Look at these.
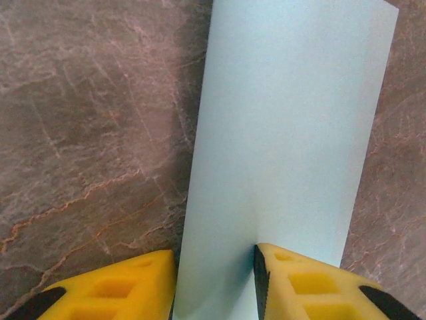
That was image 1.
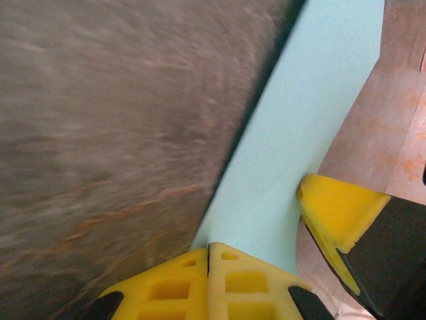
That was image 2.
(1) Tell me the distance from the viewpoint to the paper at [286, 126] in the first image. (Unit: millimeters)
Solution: 102 mm
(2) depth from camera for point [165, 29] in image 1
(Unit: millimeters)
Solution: 77 mm
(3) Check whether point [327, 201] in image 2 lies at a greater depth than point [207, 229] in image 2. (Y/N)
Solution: Y
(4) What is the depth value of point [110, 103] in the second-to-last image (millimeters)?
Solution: 74 mm
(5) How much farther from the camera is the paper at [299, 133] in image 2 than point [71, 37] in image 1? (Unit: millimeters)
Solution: 55 mm
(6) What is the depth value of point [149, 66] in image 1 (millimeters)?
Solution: 77 mm
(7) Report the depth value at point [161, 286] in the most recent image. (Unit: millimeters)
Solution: 69 mm
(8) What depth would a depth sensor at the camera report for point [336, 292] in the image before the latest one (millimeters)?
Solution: 60 mm
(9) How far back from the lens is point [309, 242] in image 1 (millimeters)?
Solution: 120 mm
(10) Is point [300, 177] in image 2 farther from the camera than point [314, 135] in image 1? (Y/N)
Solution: Y
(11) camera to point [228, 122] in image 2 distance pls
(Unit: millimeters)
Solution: 80 mm
